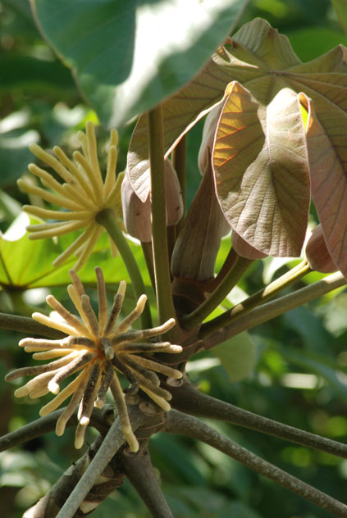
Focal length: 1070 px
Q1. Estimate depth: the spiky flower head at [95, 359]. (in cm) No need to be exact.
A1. 83

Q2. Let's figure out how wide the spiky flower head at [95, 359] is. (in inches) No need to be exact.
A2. 5

